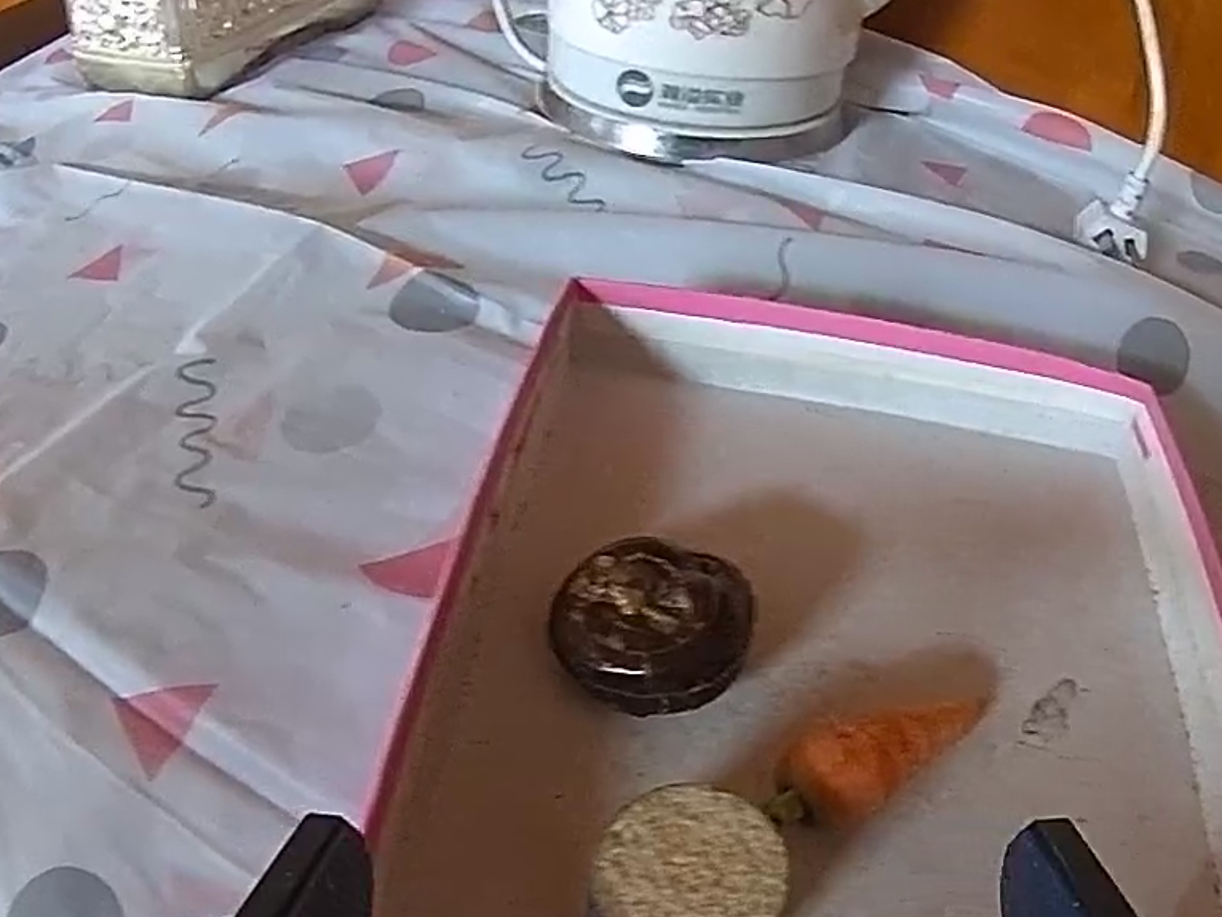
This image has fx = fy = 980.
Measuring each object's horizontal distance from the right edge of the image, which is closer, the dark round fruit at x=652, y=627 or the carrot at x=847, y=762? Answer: the carrot
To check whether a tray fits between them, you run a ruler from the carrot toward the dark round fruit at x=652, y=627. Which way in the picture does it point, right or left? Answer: left
